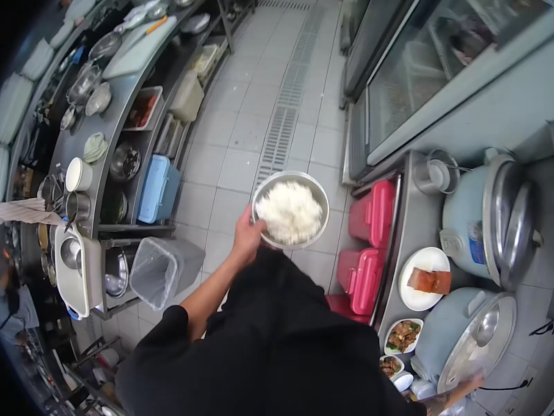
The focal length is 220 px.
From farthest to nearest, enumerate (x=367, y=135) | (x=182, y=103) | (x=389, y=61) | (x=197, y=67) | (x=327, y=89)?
(x=327, y=89)
(x=197, y=67)
(x=182, y=103)
(x=367, y=135)
(x=389, y=61)

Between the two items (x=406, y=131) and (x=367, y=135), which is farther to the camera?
(x=367, y=135)

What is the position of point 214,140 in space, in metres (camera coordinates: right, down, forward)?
(-0.477, -0.503, 1.519)

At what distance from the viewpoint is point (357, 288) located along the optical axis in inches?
33.75

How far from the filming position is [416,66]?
567 mm

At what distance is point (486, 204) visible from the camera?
372 mm

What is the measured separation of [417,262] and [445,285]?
14.5cm

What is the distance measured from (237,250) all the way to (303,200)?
0.590 feet

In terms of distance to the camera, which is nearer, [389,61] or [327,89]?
[389,61]

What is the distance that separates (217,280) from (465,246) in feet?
2.301

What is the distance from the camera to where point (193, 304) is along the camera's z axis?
367mm

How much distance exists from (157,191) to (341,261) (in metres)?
1.237

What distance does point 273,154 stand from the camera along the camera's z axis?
1.495 meters

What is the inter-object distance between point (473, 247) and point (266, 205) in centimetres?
62.4

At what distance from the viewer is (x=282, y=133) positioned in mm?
1517

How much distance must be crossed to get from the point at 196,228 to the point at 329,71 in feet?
5.446

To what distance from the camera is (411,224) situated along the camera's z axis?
630 millimetres

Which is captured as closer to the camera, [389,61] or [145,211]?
[389,61]

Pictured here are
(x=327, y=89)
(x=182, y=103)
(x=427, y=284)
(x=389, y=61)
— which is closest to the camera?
(x=427, y=284)

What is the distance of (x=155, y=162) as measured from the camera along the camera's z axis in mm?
1040

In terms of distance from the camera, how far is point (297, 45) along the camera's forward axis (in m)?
1.586

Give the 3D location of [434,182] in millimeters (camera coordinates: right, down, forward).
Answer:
(515, -88, 562)

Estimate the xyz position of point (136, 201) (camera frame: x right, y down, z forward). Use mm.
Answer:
(-760, -38, 967)
